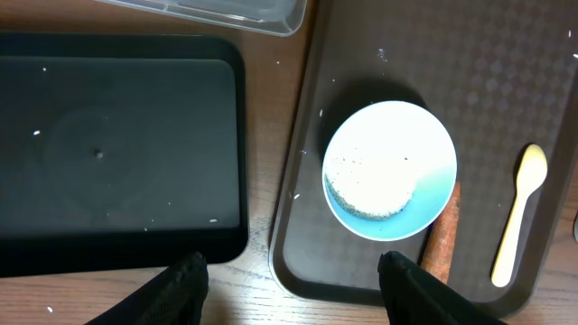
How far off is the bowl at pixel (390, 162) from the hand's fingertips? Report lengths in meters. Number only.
0.22
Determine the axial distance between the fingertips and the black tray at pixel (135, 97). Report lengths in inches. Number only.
7
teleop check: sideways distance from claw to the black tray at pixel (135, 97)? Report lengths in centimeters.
left 14
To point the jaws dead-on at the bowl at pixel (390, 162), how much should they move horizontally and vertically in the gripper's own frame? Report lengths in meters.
right 0.10 and down 0.05
